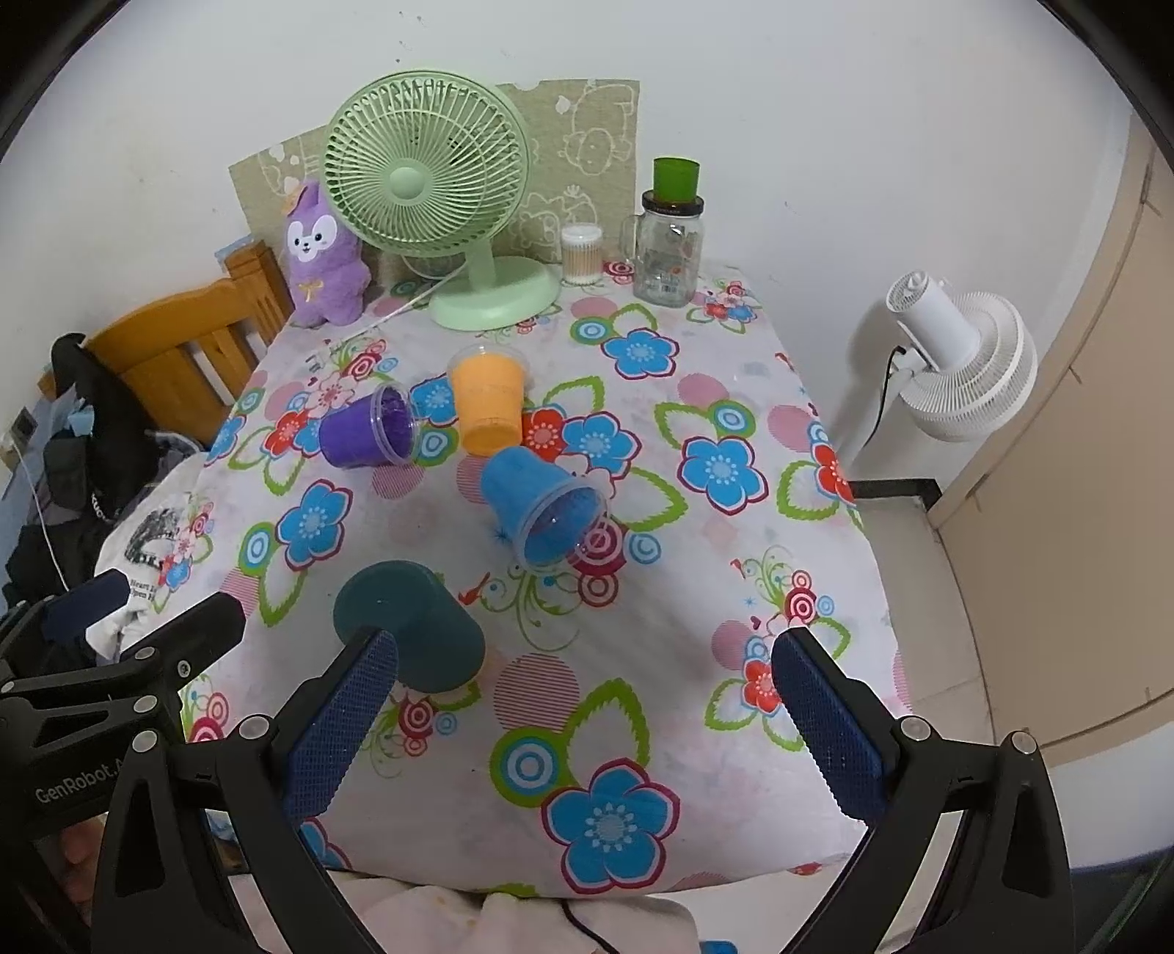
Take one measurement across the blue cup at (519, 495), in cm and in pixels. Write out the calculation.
True size ≈ 9.2 cm
Edges: (484, 468), (581, 543)
Size in pixels = √((581 − 484)² + (543 − 468)²) = 123 px
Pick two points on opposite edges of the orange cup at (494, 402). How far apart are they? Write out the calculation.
True size ≈ 6.0 cm
Edges: (455, 409), (524, 398)
Size in pixels = √((524 − 455)² + (409 − 398)²) = 70 px
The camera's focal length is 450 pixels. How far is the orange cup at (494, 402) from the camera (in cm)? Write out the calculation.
Distance = focal length × true size ÷ size in pixels = 450 × 6.0 ÷ 70 = 38.6 cm
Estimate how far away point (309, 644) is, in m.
0.301
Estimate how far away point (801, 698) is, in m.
0.089
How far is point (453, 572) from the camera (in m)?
0.337
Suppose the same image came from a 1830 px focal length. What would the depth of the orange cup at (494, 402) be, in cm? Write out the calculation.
Distance = focal length × true size ÷ size in pixels = 1830 × 6.0 ÷ 70 = 156.9 cm
